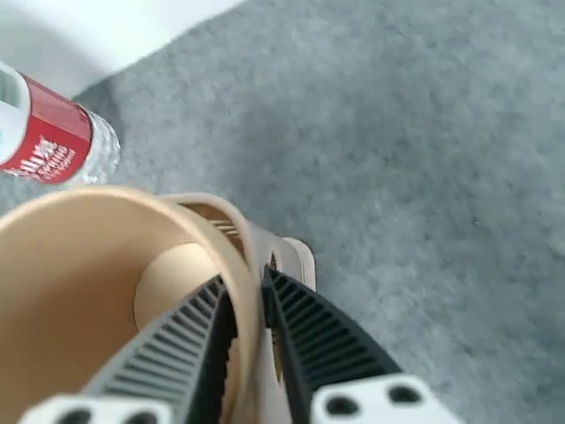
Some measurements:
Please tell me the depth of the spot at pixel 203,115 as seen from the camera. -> 26.9 centimetres
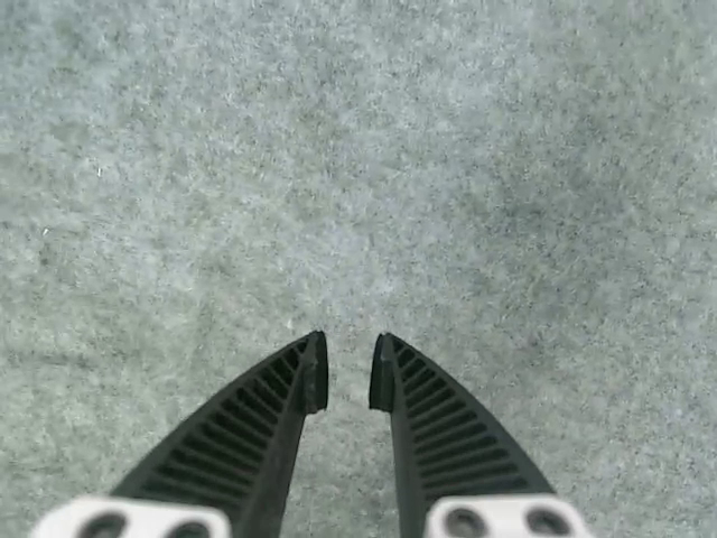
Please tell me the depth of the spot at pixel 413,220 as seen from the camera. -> 24.7 centimetres
